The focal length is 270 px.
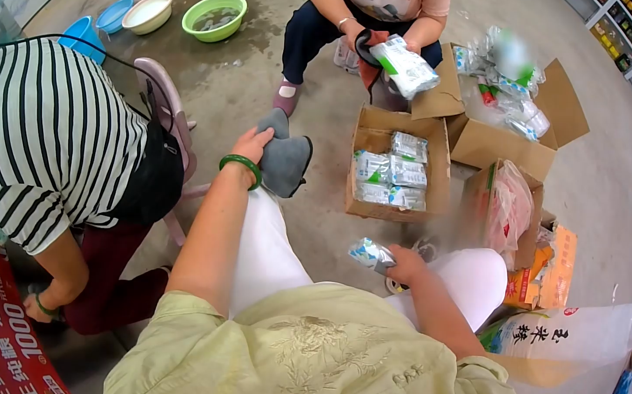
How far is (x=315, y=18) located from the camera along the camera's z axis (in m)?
0.68

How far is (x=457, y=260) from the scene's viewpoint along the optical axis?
1.627 ft

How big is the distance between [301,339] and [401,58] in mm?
590

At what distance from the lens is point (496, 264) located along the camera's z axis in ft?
1.48

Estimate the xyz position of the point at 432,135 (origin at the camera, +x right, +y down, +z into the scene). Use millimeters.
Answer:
(438, -229, 921)

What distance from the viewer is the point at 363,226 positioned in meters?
0.95

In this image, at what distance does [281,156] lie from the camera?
490 millimetres

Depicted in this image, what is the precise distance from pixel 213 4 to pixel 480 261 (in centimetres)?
147.0

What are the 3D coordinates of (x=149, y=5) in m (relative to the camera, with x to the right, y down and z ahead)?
(-0.981, -1.088, 1.021)

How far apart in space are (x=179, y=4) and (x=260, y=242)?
1.64 meters

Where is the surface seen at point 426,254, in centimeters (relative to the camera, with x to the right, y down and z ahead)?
(37.5, 19.9, 84.5)

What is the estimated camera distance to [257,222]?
470mm

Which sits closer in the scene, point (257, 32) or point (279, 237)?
point (279, 237)

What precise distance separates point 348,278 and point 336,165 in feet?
1.37

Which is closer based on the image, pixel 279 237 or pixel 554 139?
pixel 279 237

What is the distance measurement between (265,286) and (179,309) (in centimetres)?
21.3

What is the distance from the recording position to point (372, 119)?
3.080ft

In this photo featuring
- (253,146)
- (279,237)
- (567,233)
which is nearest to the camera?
(253,146)

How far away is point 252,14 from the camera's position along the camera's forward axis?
3.849 feet

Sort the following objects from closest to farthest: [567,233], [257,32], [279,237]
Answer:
[279,237] → [567,233] → [257,32]

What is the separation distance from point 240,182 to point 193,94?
2.768 feet

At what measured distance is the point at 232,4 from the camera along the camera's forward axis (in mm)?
1049
